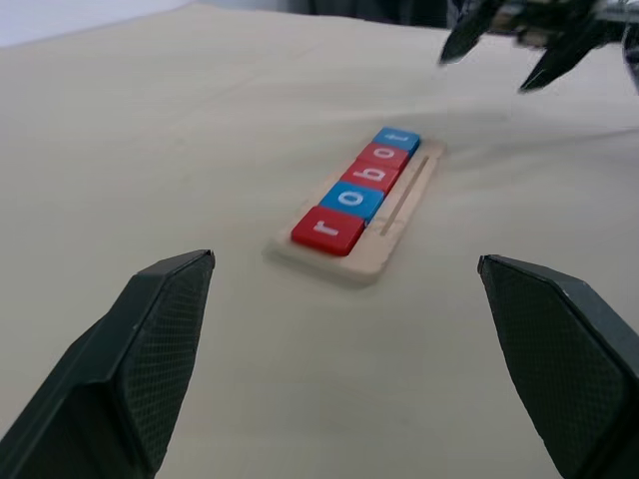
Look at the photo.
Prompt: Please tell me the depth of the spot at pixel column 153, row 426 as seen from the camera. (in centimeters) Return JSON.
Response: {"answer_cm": 6.6}

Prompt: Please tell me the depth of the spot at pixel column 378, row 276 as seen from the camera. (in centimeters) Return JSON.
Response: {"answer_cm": 18.1}

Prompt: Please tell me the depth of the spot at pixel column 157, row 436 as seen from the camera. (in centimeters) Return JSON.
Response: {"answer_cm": 6.7}

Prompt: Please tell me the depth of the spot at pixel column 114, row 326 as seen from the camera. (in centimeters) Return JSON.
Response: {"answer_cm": 6.2}

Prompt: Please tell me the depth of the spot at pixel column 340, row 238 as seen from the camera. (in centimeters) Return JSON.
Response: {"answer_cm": 18.9}

